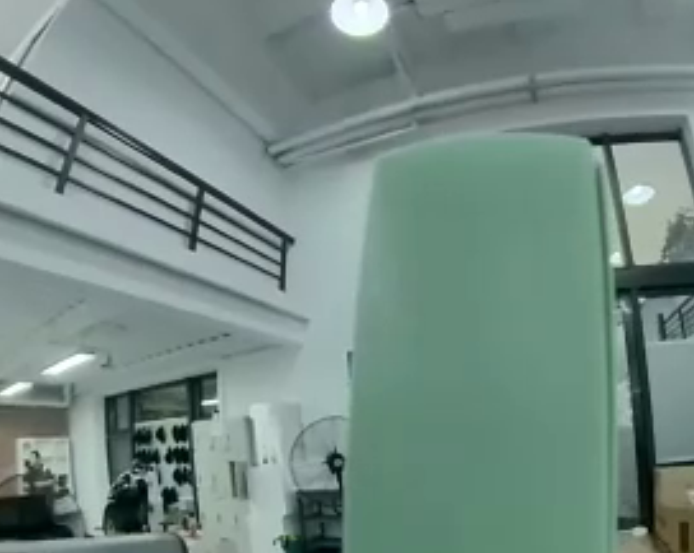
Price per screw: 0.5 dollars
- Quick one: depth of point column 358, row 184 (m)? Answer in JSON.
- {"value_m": 4.62}
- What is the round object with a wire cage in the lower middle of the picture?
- An electric fan
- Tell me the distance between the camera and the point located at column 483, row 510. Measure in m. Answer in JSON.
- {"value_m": 0.07}
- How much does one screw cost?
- One screw costs 0.5 dollars.
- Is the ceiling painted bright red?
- No, the ceiling is not bright red; it looks whitish grey.
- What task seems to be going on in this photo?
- A smooth green object is being held or placed close to the camera, but the exact task isn't clear.
